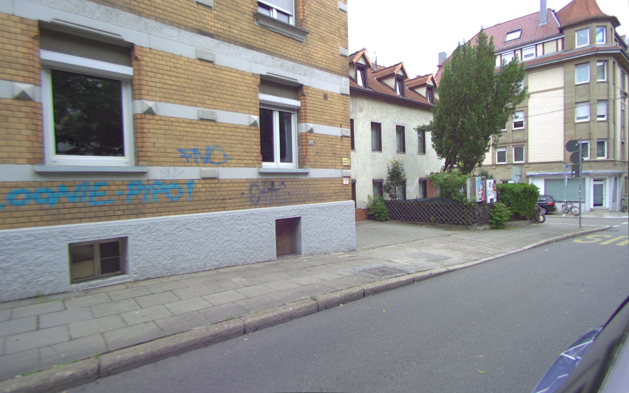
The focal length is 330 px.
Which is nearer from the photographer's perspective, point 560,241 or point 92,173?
point 92,173

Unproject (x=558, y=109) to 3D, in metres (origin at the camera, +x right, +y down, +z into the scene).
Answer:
(22.58, -7.25, 29.58)

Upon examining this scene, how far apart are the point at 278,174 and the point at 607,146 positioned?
3425 centimetres

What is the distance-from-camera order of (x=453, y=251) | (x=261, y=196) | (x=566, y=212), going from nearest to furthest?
(x=261, y=196) < (x=453, y=251) < (x=566, y=212)

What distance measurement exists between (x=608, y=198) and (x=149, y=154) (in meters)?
36.8

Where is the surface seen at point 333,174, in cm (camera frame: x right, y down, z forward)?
(60, -47, 850)

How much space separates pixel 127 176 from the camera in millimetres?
5323

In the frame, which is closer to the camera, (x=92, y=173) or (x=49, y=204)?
(x=49, y=204)

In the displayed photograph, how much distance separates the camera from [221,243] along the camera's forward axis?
632 centimetres

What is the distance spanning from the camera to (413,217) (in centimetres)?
1597

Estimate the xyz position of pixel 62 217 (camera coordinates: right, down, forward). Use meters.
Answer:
(-3.62, 0.35, 4.75)

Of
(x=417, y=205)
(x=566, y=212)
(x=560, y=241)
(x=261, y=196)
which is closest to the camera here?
(x=261, y=196)

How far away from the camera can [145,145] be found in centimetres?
548

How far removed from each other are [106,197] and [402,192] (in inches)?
562

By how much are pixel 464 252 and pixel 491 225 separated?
6.84 metres

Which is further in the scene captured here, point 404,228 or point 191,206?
point 404,228

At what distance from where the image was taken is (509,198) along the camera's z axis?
50.6ft

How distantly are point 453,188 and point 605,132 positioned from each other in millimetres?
23755

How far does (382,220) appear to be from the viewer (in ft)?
54.7

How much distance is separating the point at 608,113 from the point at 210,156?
35613 mm

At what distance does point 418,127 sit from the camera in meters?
18.4

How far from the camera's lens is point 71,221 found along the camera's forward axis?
4818mm

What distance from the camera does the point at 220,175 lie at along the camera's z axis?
642cm
